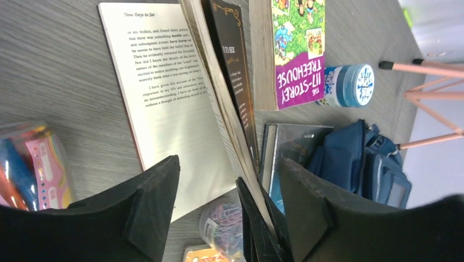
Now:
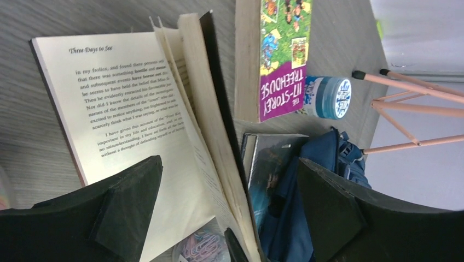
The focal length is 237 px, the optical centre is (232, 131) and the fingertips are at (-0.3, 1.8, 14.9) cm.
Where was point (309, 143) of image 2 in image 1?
[333, 133]
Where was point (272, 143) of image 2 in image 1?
[293, 133]
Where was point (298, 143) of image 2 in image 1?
[322, 133]
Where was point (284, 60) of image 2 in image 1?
[299, 50]
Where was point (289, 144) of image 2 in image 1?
[312, 134]
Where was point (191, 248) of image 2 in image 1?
[219, 213]
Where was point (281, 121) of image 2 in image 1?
[303, 113]
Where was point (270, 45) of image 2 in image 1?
[284, 36]
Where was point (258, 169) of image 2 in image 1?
[281, 157]
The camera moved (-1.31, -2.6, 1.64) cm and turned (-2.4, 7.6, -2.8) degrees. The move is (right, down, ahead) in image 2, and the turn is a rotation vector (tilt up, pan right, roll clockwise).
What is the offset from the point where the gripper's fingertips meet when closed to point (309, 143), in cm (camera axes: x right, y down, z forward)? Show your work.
In image 1: (333, 133)
Lens distortion: small
Without the rotation = (333, 133) rotated by (2.4, -7.6, 2.8) degrees = (298, 127)
Parallax in y = 127 - 143 = -16 px
Pixels from centre = 127 - 131 = -4 px
Depth = (focal length * move down - pixels from centre * move ahead) / parallax = (237 * (-2.6) - (-4) * 1.64) / (-16) = (-616.2 - (-6.56)) / (-16) = -609.64 / (-16) = 38.1 cm
Right of the camera: about 12.6 cm
Down from the camera: about 2.0 cm
Offset = (right, down, depth) - fingertips = (12.6, 2.0, 38.1) - (-0.3, 1.8, 14.9) = (12.9, 0.2, 23.2) cm
Between the fingers? no
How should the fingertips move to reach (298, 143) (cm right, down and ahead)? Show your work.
In image 1: (322, 133)
Lens distortion: small
Without the rotation = (322, 133) rotated by (2.4, -7.6, 2.8) degrees = (288, 127)
Parallax in y = 127 - 143 = -16 px
Pixels from centre = 127 - 131 = -4 px
Depth = (focal length * move down - pixels from centre * move ahead) / parallax = (237 * (-2.6) - (-4) * 1.64) / (-16) = (-616.2 - (-6.56)) / (-16) = -609.64 / (-16) = 38.1 cm
Right of the camera = (x - centre x) * depth / focal length = (298 - 232) * 38.1 / 237 = 10.6 cm
Down from the camera = (y - centre y) * depth / focal length = (143 - 131) * 38.1 / 237 = 1.9 cm
Offset = (right, down, depth) - fingertips = (10.6, 1.9, 38.1) - (-0.3, 1.8, 14.9) = (10.9, 0.1, 23.2) cm
Between the fingers? no
